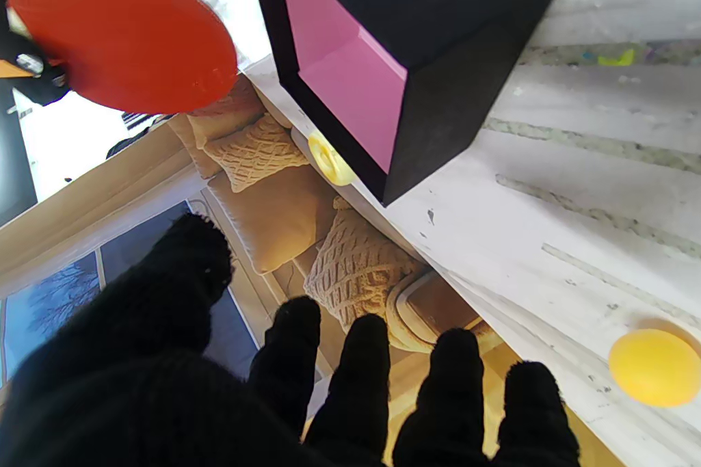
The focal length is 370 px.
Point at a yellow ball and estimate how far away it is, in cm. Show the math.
Location: (654, 368)
Edges: (639, 401), (673, 334)
Apparent span = √((673 - 639)² + (401 - 334)²) = 75 px
Physical span ≈ 4.1 cm
Depth = focal length · physical span / apparent span = 370 · 4.1 / 75 = 20.2 cm
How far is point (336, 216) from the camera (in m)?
0.704
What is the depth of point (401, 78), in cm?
27.4
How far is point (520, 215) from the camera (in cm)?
25.6
